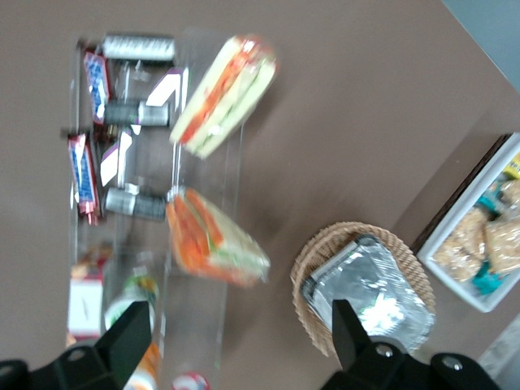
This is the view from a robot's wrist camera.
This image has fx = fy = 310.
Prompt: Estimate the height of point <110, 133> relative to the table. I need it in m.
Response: 0.030 m

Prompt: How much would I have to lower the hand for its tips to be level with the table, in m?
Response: 0.392 m

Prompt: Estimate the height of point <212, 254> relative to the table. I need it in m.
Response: 0.251 m

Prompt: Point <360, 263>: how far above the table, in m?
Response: 0.064 m

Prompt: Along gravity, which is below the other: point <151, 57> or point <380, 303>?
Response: point <380, 303>

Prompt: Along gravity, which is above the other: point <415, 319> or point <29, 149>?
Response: point <415, 319>

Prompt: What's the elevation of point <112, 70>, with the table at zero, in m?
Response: 0.037 m

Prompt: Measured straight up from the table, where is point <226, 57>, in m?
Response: 0.237 m

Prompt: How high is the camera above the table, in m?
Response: 0.534 m

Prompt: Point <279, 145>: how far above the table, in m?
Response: 0.000 m

